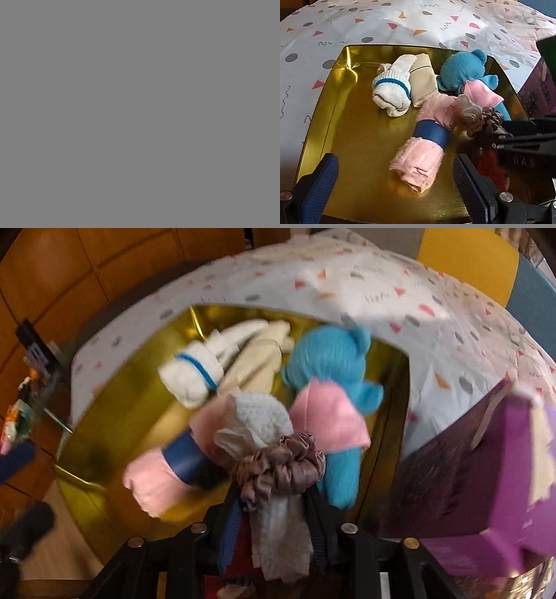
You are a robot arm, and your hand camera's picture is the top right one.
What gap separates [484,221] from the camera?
0.071m

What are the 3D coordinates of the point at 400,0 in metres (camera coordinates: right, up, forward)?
(-0.048, 0.356, 0.555)

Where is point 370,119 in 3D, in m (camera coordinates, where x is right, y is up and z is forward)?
(-0.068, -0.011, 0.276)

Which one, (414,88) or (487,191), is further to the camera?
(414,88)

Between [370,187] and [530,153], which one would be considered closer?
[530,153]

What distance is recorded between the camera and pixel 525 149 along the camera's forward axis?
0.446 ft

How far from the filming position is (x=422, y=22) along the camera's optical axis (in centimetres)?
48.4

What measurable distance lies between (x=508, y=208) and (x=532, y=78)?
0.289 m

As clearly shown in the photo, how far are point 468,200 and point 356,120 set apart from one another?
21.4 centimetres

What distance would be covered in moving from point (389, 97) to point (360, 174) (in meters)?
0.103

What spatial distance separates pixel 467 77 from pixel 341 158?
0.217 m

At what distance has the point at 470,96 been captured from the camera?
0.285 metres

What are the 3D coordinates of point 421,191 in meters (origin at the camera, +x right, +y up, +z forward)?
(0.005, -0.087, 0.205)

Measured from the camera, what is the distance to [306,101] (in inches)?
11.12

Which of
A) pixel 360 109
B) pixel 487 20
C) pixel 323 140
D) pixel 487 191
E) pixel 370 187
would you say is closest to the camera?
pixel 487 191

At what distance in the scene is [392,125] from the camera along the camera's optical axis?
10.79 inches

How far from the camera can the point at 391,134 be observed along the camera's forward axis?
265 mm

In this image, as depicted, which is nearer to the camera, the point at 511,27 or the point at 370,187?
the point at 370,187

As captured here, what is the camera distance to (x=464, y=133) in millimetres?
282

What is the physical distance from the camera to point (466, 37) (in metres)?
0.504

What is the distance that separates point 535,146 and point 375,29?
44.7cm

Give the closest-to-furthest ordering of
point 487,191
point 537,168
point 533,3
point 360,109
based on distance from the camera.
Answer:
point 487,191 < point 537,168 < point 360,109 < point 533,3

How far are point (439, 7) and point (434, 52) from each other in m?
0.321
